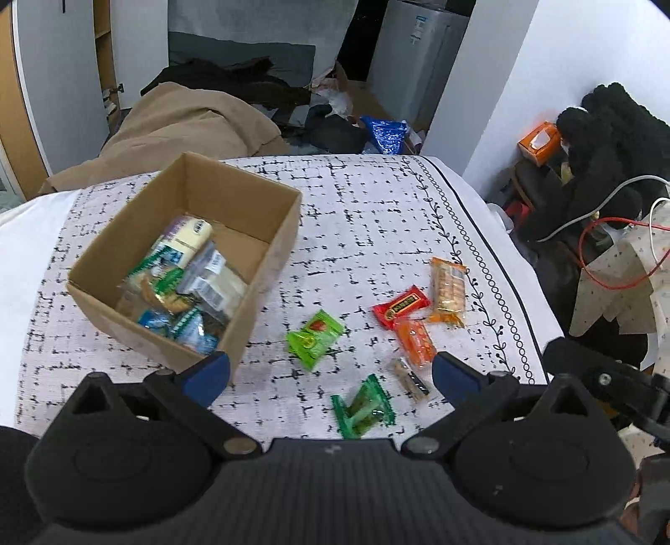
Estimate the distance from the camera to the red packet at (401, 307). About 0.338m.
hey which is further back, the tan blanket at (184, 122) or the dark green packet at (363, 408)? The tan blanket is the more distant one.
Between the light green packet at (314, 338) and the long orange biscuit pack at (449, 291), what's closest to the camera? The light green packet is nearer the lens.
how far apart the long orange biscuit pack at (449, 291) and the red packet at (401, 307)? I'd say 0.064m.
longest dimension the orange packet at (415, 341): I'd guess 0.057m.
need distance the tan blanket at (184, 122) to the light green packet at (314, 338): approx 0.647m
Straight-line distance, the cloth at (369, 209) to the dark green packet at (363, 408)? Somewhere around 0.287m.
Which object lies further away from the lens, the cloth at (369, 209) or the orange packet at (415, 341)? The cloth is the farther one.
